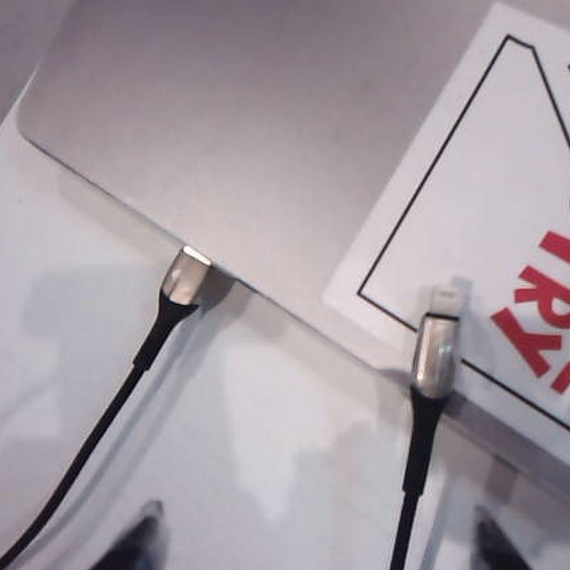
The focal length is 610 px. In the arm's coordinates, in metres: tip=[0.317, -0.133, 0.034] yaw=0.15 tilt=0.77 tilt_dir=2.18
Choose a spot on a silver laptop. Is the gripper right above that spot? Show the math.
Silver laptop: pixel (246, 105)
Where the gripper would land: (421, 485)
Offset right in the picture ≈ -0.053 m
Offset up in the picture ≈ 0.104 m
Picture right, in the arm's axes = (cos(yaw), sin(yaw)) = (cos(0.15), sin(0.15)) = (0.989, 0.149)
Picture up, in the arm's axes = (-sin(yaw), cos(yaw)) = (-0.149, 0.989)
Move = offset right * picture right + offset up * picture up = -0.053 * (0.989, 0.149) + 0.104 * (-0.149, 0.989) = (-0.068, 0.095) m
Target = tip + move = (0.317, -0.133) + (-0.068, 0.095) = (0.249, -0.038) m
Length of the move = sqrt((-0.068)^2 + 0.095^2) = 0.117 m
Lined up (within 0.02 m)? 0.117 >= 0.02, so no
